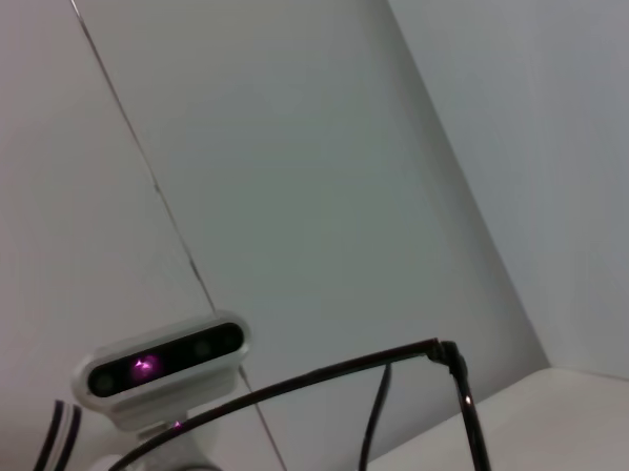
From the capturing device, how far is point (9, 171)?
2.387 ft

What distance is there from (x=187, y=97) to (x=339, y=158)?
20.5 centimetres

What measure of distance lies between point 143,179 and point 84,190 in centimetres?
6.7

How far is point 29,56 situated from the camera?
2.413ft

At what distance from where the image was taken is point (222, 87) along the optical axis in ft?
2.609

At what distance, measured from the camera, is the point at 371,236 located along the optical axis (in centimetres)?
84.0

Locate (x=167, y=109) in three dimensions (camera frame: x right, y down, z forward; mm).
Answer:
(-177, -152, 776)

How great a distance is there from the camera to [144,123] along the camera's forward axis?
0.769 metres

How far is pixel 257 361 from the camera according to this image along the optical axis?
31.25 inches

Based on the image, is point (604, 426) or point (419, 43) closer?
point (604, 426)

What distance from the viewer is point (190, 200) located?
2.563 feet

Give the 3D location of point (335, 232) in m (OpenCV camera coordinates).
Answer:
(0.027, -0.003, 0.827)

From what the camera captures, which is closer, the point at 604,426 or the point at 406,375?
the point at 604,426

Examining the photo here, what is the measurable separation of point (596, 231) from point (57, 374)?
0.623 metres

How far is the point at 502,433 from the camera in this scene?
2.455 ft

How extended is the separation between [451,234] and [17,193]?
0.542 meters
